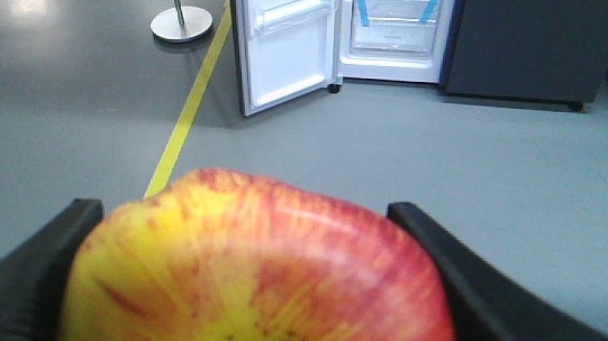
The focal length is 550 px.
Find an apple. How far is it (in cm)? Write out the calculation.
Position in the image: (232, 279)
Opposite edges: (69, 279), (439, 279)
Span in pixels = 439 − 69 = 370 px
Physical span ≈ 5.9 cm
Depth = focal length × physical span ÷ span in pixels = 550 × 5.9 ÷ 370 = 8.8 cm
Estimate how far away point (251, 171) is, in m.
1.75
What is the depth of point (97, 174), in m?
1.78
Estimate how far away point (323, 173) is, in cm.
172.2
